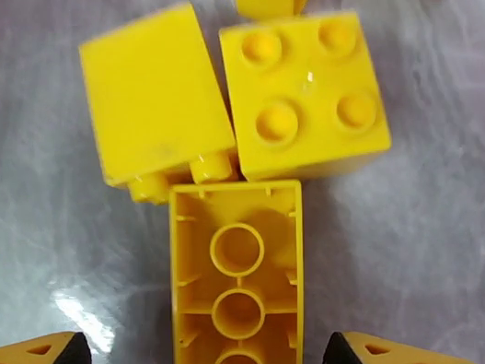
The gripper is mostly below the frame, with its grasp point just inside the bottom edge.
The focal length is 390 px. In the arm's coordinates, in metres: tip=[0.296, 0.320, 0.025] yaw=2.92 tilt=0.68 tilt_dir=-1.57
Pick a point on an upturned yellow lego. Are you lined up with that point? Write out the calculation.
Upturned yellow lego: pixel (237, 302)
Where the gripper would land if it went straight down: (213, 353)
Offset right in the picture ≈ 0.007 m
Offset up in the picture ≈ 0.014 m
Picture right, in the arm's axes = (cos(yaw), sin(yaw)) = (cos(2.92), sin(2.92)) = (-0.976, 0.220)
Picture up, in the arm's axes = (-sin(yaw), cos(yaw)) = (-0.220, -0.976)
Move = offset right × picture right + offset up × picture up = 0.007 × (-0.976, 0.220) + 0.014 × (-0.220, -0.976) = (-0.010, -0.012) m
Goal = tip + move = (0.296, 0.320) + (-0.010, -0.012) = (0.286, 0.308) m
Length of the move = √((-0.010)² + (-0.012)²) = 0.016 m
Lined up (within 0.02 m)? 0.016 < 0.02, so yes
